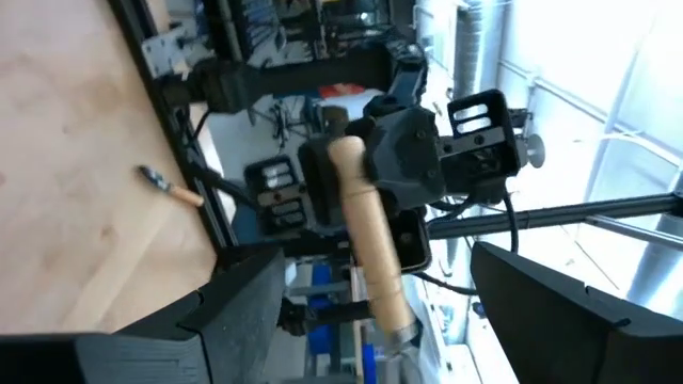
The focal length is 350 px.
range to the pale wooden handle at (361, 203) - 19.1 cm
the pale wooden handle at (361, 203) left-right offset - left: 0.1 cm
